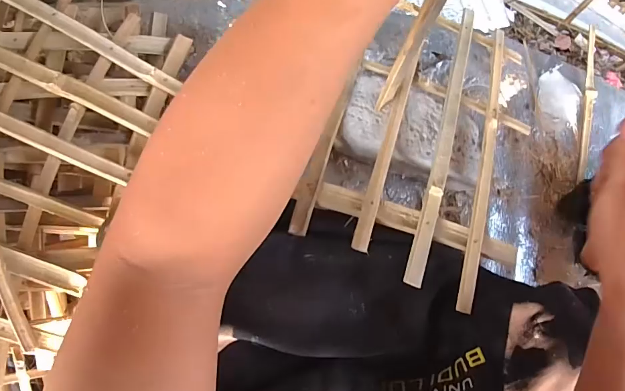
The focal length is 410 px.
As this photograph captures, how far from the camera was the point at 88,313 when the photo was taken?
16.5 cm

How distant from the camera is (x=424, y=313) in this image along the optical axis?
476 millimetres

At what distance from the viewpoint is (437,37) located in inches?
28.21

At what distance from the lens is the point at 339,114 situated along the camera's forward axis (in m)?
0.564

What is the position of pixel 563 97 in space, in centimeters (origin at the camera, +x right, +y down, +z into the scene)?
(50.8, -22.9, 73.2)

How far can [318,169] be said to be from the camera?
0.520 metres

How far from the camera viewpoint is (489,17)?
0.926m

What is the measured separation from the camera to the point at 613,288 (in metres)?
0.223

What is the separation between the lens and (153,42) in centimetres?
55.7

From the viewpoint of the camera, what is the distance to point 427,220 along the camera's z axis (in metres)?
0.518

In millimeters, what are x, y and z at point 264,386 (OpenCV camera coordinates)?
(-60, 213, 431)

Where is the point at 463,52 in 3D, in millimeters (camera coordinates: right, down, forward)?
(241, -249, 632)
